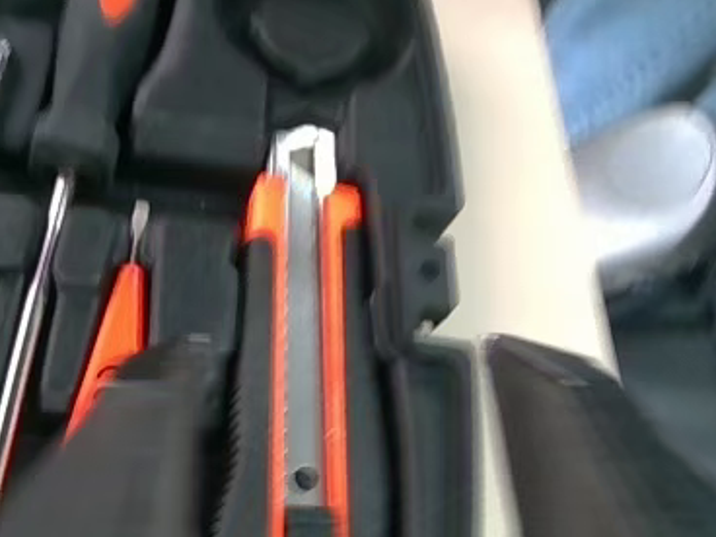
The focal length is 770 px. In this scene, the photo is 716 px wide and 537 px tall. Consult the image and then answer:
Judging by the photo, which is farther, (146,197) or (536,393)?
(146,197)

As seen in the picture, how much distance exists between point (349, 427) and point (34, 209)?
8.9 cm

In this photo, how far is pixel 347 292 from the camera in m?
0.187

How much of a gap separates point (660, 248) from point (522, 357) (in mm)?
363

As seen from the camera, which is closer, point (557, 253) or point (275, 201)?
point (275, 201)

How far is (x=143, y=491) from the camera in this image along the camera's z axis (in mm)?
69

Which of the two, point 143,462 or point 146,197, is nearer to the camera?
point 143,462

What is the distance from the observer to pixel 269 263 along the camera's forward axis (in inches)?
7.27

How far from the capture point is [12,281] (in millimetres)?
169

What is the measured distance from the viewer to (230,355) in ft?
0.562

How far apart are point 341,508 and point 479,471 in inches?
1.20

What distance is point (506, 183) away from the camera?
24.4 cm

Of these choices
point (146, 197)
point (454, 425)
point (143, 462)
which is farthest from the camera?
point (146, 197)

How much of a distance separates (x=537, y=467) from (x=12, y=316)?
125 mm

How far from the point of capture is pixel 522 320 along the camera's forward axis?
220 millimetres

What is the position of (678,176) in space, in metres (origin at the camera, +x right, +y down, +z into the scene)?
(0.168, -0.048, 0.428)

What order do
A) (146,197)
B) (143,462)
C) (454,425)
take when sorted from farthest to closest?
(146,197) → (454,425) → (143,462)

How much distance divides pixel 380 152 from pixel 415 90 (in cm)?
2.6

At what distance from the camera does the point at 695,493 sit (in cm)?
7.0

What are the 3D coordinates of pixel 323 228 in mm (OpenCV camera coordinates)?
(-9, -10, 195)

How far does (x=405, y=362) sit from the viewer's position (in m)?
0.175

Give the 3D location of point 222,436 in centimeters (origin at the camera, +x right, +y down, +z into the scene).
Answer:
(-3.0, 3.7, 16.7)

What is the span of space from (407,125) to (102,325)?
9.9 cm
